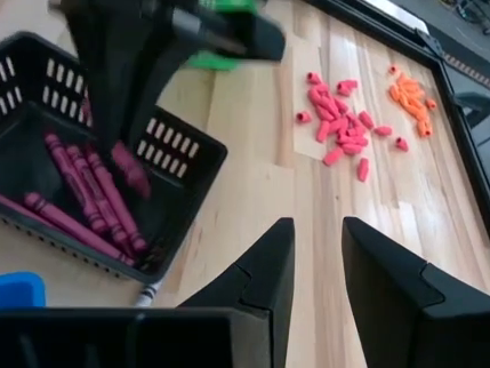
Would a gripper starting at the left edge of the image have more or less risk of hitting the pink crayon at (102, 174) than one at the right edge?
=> more
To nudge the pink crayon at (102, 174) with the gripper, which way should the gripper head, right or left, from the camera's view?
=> left
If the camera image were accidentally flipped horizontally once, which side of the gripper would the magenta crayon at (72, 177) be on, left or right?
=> right
